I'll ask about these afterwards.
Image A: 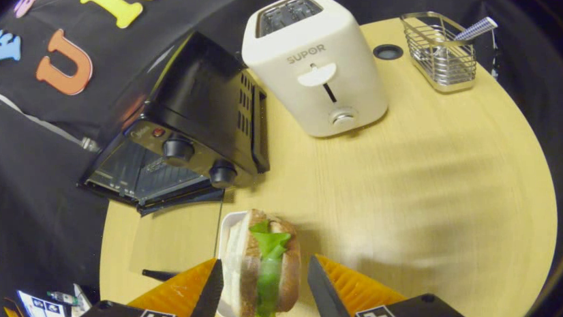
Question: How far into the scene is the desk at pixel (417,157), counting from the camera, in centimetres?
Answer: 22.0 cm

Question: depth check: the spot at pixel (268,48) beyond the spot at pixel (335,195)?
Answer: no

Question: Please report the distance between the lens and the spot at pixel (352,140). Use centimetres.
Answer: 27.5 cm

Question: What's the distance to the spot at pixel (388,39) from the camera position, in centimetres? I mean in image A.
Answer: 34.3 cm

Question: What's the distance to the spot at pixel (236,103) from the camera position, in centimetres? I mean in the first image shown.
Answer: 30.2 cm

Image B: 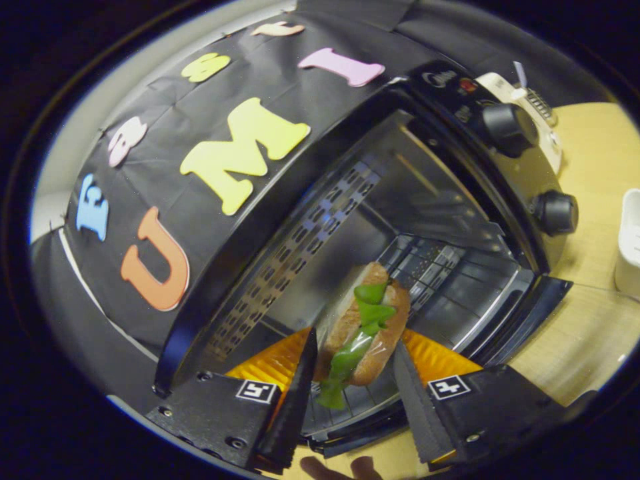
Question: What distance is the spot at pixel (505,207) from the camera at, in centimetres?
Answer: 8.4 cm

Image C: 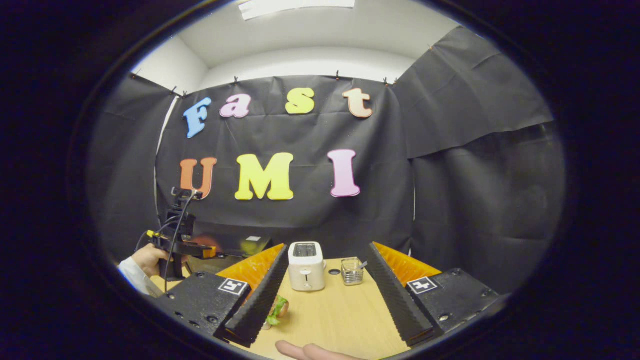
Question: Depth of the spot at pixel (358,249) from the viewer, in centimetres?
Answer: 90.0 cm

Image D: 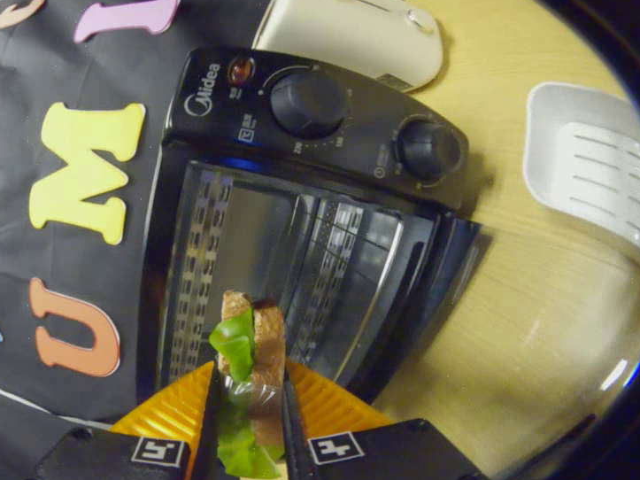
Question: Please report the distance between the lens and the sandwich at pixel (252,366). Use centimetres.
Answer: 11.1 cm

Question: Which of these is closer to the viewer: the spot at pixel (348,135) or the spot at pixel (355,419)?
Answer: the spot at pixel (355,419)

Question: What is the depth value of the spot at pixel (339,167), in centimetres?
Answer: 13.4 cm

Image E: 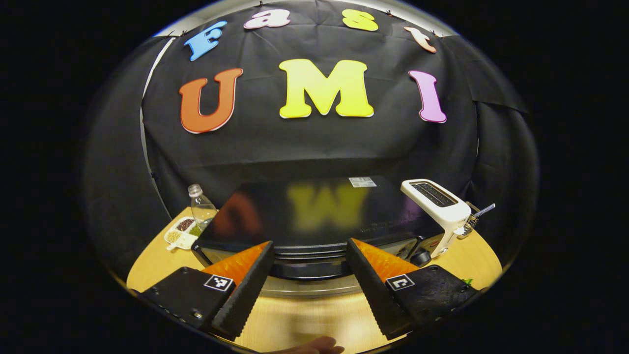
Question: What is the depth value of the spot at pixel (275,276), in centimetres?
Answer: 13.4 cm

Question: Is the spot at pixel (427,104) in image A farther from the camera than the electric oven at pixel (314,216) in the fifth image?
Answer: yes

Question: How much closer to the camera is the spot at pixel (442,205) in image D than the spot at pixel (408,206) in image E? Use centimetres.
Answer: 4.1 cm

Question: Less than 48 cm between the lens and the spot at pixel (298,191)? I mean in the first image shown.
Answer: yes

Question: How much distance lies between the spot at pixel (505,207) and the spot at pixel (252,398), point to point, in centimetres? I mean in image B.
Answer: 15.1 cm

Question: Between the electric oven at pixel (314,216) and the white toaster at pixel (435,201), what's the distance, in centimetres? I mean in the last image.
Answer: 26.5 cm

